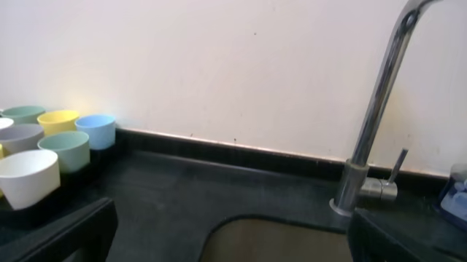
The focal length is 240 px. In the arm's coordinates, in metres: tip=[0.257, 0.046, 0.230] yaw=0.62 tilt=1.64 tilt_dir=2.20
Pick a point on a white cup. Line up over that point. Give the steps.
White cup: pixel (30, 173)
Going straight down, the gripper lands: below the image
Offset right in the image ≈ -0.280 m
Offset up in the image ≈ 0.193 m
Image right, in the arm's axes = (cos(yaw), sin(yaw)) = (cos(0.62), sin(0.62)) = (0.814, 0.581)
Image up, in the arm's axes = (-sin(yaw), cos(yaw)) = (-0.581, 0.814)
Move = offset right × image right + offset up × image up = -0.280 × (0.814, 0.581) + 0.193 × (-0.581, 0.814) = (-0.340, -0.006) m
Target = tip + move = (0.257, 0.046) + (-0.340, -0.006) = (-0.083, 0.040) m
Distance to move = √((-0.340)² + (-0.006)²) = 0.340 m
Lined up before the move (within 0.02 m)? 0.340 ≥ 0.02, so no
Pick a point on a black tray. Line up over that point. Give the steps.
Black tray: pixel (25, 218)
Going straight down, the gripper lands: below the image
Offset right in the image ≈ -0.295 m
Offset up in the image ≈ 0.177 m
Image right, in the arm's axes = (cos(yaw), sin(yaw)) = (cos(0.62), sin(0.62)) = (0.814, 0.581)
Image up, in the arm's axes = (-sin(yaw), cos(yaw)) = (-0.581, 0.814)
Move = offset right × image right + offset up × image up = -0.295 × (0.814, 0.581) + 0.177 × (-0.581, 0.814) = (-0.343, -0.027) m
Target = tip + move = (0.257, 0.046) + (-0.343, -0.027) = (-0.086, 0.019) m
Distance to move = √((-0.343)² + (-0.027)²) = 0.344 m
Lined up before the move (within 0.02 m)? 0.344 ≥ 0.02, so no
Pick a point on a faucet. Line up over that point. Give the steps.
Faucet: pixel (357, 184)
Going straight down, the gripper lands: below the image
Offset right in the image ≈ 0.206 m
Offset up in the image ≈ 0.252 m
Image right, in the arm's axes = (cos(yaw), sin(yaw)) = (cos(0.62), sin(0.62)) = (0.814, 0.581)
Image up, in the arm's axes = (-sin(yaw), cos(yaw)) = (-0.581, 0.814)
Move = offset right × image right + offset up × image up = 0.206 × (0.814, 0.581) + 0.252 × (-0.581, 0.814) = (0.021, 0.325) m
Target = tip + move = (0.257, 0.046) + (0.021, 0.325) = (0.278, 0.371) m
Distance to move = √(0.021² + 0.325²) = 0.326 m
Lined up before the move (within 0.02 m)? 0.326 ≥ 0.02, so no
